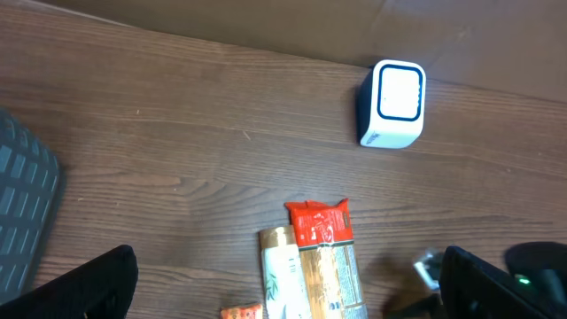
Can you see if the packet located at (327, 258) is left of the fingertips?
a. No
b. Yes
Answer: a
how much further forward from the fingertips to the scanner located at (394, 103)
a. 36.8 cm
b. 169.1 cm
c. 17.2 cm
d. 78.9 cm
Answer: a
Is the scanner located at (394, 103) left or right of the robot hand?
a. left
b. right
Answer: b
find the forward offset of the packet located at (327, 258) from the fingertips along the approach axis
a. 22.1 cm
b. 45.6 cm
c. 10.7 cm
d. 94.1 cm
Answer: a
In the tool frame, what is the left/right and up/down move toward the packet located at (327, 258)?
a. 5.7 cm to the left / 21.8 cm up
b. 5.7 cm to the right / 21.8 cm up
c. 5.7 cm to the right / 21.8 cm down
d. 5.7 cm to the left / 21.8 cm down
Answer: c
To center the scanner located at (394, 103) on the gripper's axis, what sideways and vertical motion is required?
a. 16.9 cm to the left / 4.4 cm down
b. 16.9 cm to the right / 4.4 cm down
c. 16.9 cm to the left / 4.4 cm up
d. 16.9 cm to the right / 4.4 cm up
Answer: b
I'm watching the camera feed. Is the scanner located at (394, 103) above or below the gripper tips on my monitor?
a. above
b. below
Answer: a
